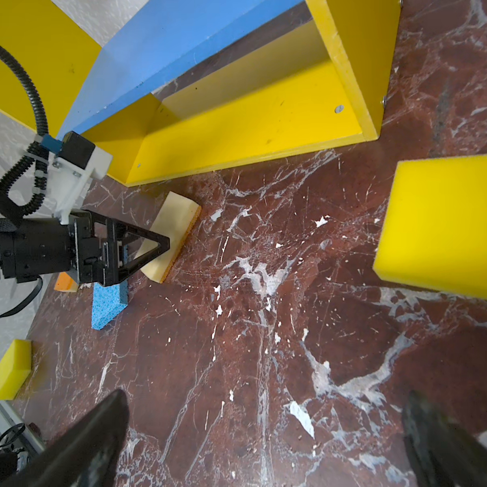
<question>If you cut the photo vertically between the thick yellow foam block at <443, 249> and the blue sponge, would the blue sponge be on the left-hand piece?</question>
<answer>yes</answer>
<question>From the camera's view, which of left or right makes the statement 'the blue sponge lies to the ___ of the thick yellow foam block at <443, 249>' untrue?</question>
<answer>right</answer>
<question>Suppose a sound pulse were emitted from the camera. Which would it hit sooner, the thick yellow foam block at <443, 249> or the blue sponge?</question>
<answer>the thick yellow foam block</answer>
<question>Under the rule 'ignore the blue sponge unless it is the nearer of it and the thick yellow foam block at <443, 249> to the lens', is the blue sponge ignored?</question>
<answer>yes</answer>
